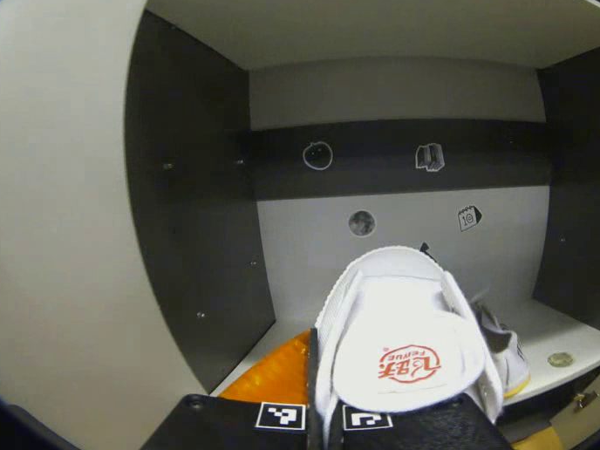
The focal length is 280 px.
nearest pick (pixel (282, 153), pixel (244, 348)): Pixel (244, 348).
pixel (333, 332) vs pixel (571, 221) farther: Pixel (571, 221).
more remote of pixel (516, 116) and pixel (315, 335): Pixel (516, 116).
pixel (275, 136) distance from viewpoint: 387 millimetres.
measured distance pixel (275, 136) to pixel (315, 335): 337 millimetres.
